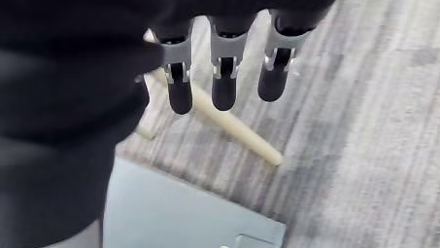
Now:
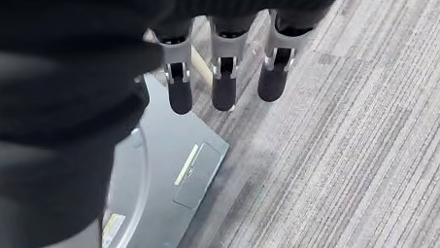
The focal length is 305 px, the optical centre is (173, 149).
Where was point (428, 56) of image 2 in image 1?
out of view
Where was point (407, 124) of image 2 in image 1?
out of view
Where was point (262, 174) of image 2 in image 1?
out of view
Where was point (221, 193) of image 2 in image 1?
out of view
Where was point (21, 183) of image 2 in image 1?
on the gripper
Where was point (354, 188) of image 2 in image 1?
out of view
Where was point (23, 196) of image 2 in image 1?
on the gripper
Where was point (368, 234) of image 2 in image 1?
out of view
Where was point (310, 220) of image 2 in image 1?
out of view
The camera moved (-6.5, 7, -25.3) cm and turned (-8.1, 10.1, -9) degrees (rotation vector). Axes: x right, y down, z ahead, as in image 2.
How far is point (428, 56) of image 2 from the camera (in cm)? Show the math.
Match in image 1: out of view, so can't triangulate
Depth by eye ≈ 59.8 cm
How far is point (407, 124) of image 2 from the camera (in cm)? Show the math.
Match in image 1: out of view, so can't triangulate
Depth by eye ≈ 57.5 cm
